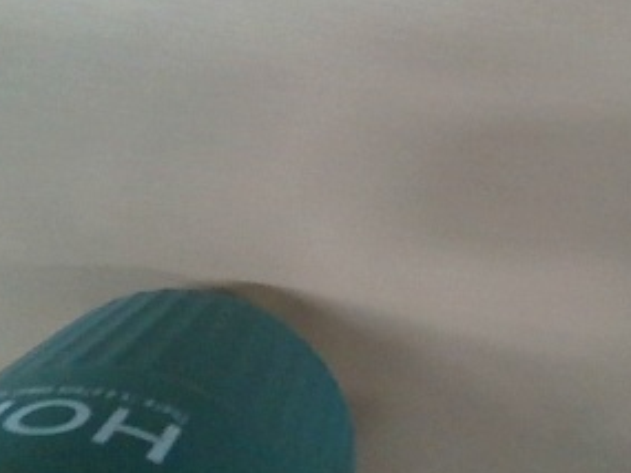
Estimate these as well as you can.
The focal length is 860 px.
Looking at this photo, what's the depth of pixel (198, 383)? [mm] 148 mm
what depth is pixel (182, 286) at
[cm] 20.3 cm
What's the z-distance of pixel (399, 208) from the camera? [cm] 18.7 cm
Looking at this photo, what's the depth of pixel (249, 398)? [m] 0.153 m
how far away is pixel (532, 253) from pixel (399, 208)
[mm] 30 mm
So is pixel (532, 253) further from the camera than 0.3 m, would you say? no
